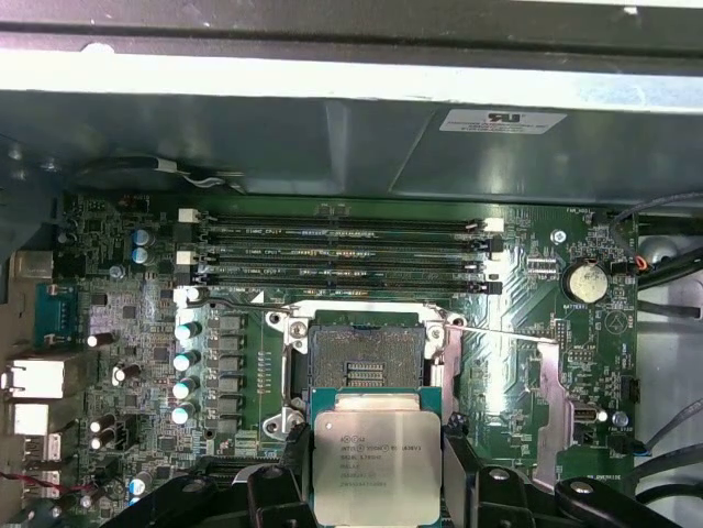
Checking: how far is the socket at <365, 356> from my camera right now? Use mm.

221 millimetres

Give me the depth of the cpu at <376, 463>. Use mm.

145 millimetres

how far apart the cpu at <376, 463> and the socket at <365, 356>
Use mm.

79 millimetres

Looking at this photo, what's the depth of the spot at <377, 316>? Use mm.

224 millimetres

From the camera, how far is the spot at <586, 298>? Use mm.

222 millimetres

